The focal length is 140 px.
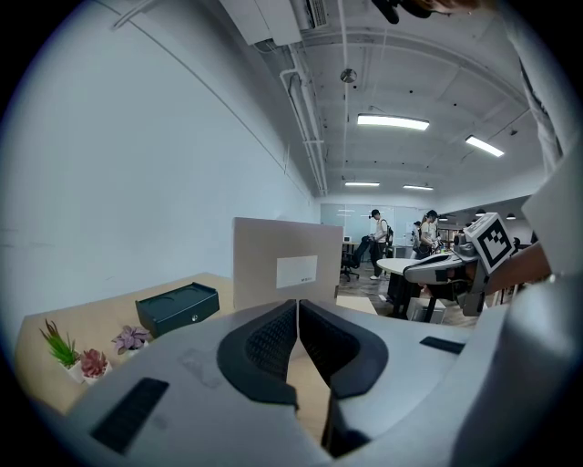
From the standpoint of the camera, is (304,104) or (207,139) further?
(304,104)

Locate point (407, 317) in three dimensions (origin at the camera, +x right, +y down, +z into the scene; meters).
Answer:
(1.434, 1.081, 1.273)

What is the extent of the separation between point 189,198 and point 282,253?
822mm

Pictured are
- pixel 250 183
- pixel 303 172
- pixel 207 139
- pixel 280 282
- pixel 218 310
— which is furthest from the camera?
pixel 303 172

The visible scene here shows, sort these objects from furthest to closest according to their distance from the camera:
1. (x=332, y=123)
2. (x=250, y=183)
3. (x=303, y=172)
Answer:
(x=303, y=172)
(x=332, y=123)
(x=250, y=183)

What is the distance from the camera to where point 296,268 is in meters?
0.247

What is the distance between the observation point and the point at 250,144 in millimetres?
1280

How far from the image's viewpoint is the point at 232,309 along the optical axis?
0.446 m

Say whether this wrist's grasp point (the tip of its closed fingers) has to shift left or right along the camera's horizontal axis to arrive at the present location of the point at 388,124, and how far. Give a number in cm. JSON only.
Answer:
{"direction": "right", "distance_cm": 142.3}

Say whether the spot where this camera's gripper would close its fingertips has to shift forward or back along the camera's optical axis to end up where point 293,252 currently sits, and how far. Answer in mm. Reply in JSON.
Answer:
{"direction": "forward", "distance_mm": 131}

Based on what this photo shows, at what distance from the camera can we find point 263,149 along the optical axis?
155.3 cm

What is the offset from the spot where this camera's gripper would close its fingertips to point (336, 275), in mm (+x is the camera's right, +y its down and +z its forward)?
(91, 48, 197)

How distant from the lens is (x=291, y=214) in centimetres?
270.3

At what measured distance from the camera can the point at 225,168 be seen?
3.237ft

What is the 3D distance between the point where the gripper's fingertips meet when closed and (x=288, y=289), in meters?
0.141

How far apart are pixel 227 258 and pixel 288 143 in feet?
7.814

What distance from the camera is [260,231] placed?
20.9 centimetres

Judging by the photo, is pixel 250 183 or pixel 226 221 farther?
pixel 250 183

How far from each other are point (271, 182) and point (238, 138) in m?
0.781

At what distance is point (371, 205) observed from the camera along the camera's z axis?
464.3 cm

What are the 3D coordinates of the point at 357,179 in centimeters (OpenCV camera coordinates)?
(243.4, -205.1, 482.4)

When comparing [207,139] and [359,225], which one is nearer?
[207,139]

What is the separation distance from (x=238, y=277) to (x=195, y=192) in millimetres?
842

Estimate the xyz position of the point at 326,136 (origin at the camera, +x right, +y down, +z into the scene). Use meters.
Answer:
(0.872, -2.594, 3.215)

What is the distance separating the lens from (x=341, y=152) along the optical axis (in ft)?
12.820

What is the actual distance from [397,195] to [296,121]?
4.461 meters

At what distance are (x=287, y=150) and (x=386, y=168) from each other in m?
3.896
